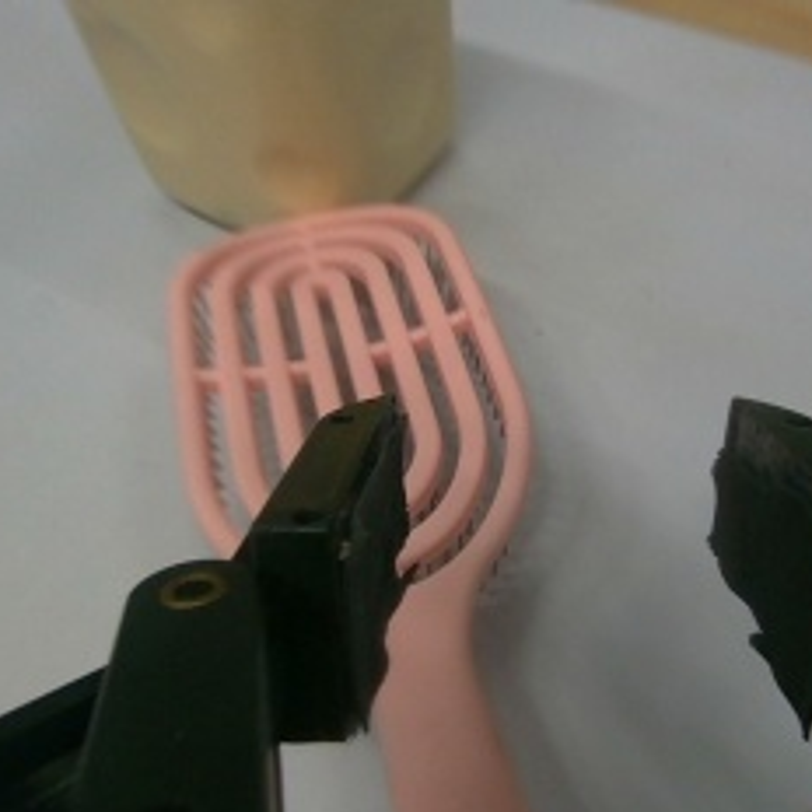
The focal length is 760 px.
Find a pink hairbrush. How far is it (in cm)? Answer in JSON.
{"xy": [330, 306], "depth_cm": 18.7}
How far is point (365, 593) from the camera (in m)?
0.08
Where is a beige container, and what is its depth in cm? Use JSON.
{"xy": [281, 96], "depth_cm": 18.4}
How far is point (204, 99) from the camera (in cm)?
18.9
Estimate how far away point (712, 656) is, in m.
0.17
